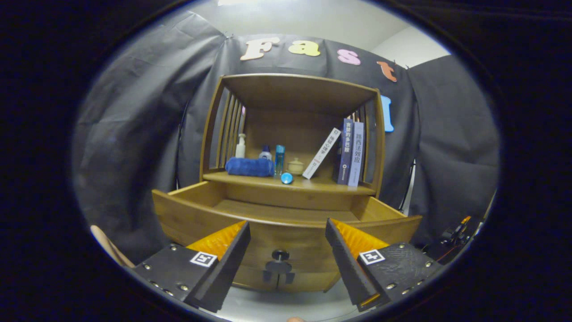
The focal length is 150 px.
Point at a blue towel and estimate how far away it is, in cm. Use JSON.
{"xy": [241, 167], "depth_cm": 46.2}
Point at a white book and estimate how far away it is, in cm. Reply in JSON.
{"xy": [358, 124], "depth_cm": 44.4}
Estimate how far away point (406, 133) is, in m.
0.756
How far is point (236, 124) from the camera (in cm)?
60.8
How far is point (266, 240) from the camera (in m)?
0.162
